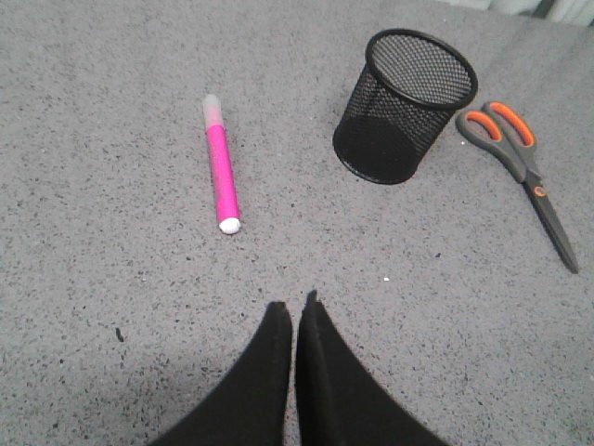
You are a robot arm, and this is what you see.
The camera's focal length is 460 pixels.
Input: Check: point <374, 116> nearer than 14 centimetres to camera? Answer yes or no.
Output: No
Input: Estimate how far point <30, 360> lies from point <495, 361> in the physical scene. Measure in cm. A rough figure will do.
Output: ~30 centimetres
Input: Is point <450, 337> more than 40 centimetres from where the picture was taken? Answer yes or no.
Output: No
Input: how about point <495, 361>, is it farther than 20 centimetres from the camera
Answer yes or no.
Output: Yes
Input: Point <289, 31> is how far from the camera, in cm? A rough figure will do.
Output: ~50 centimetres
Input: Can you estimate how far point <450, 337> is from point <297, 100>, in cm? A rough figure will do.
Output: ~25 centimetres
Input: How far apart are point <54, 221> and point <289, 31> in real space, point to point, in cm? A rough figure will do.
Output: ~31 centimetres
